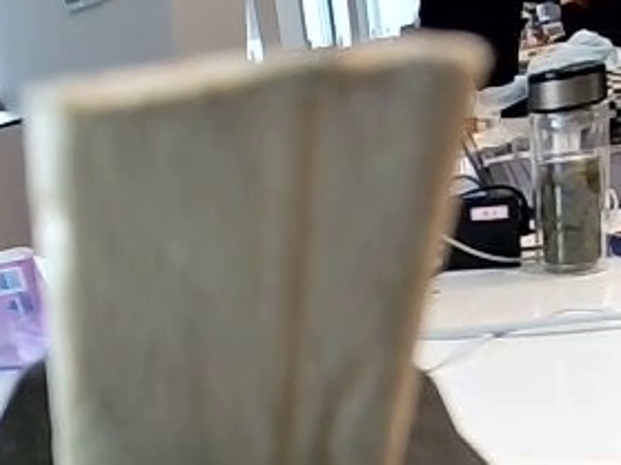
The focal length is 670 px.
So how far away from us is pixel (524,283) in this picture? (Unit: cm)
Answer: 64.8 centimetres
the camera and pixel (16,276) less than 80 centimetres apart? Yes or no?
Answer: yes
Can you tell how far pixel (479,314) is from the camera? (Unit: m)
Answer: 0.594 metres
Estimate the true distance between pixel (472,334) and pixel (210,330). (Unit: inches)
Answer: 20.7 inches
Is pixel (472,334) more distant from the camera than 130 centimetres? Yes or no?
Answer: no
